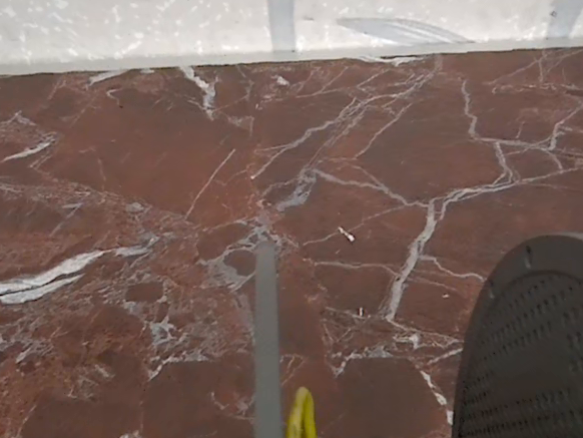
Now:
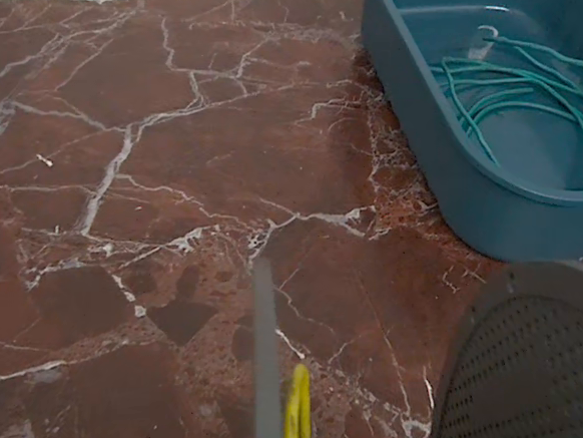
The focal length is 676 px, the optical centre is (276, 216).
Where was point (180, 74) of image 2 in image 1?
[485, 144]
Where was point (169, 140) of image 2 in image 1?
[476, 220]
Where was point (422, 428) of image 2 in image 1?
out of view
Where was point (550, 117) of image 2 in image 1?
out of view
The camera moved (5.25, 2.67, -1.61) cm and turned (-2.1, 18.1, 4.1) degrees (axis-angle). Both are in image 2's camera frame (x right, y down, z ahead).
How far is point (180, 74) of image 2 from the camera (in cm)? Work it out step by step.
Match in image 1: (485, 144)
Lens distortion: small, but non-square pixels can throw off triangulation
Depth by eye ≈ 44.3 cm
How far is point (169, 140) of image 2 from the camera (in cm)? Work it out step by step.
Match in image 1: (476, 220)
Lens distortion: small
Without the rotation = (476, 220) rotated by (2.1, -18.1, -4.1) degrees = (256, 189)
Parallax in x = 256 - 169 = 87 px
Pixels from centre = 256 - 276 = -20 px
Depth = (focal length · move right - pixels from centre · move ahead) / parallax = (676 · 5.25 - (-20) · (-1.61)) / 87 = (3549 - 32.2) / 87 = 3516.8 / 87 = 40.4 cm
